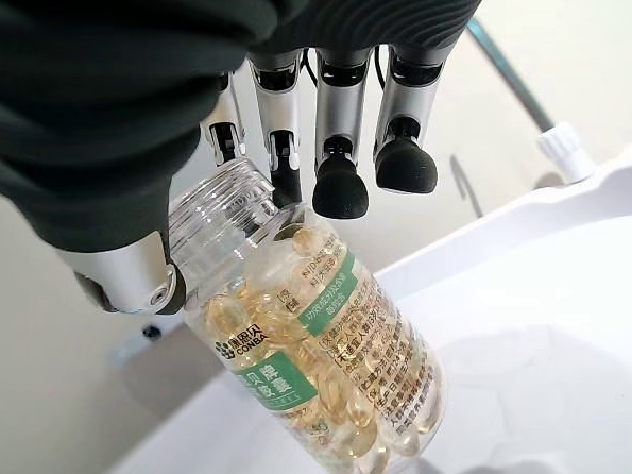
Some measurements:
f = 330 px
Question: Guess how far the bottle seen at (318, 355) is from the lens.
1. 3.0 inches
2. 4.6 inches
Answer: 1.

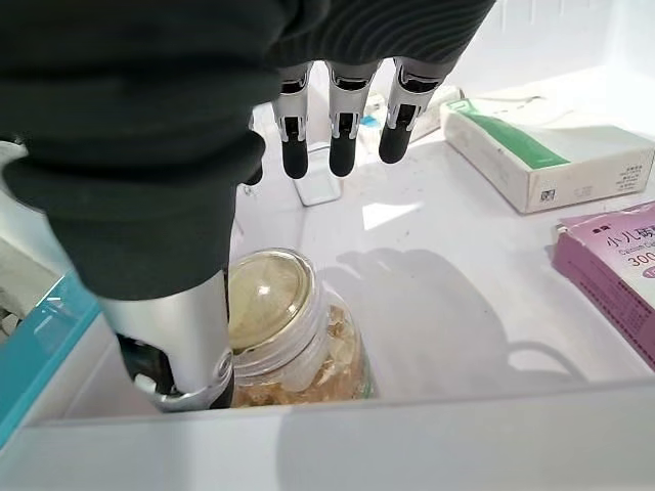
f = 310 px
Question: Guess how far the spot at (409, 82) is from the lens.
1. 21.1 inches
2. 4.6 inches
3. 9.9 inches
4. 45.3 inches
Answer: 2.

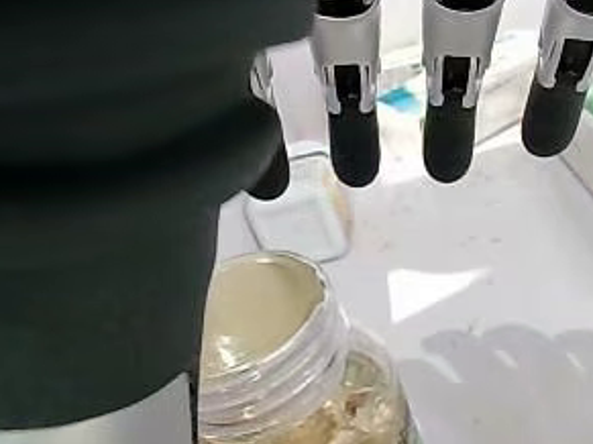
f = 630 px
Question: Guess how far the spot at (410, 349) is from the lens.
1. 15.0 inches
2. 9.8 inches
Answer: 2.

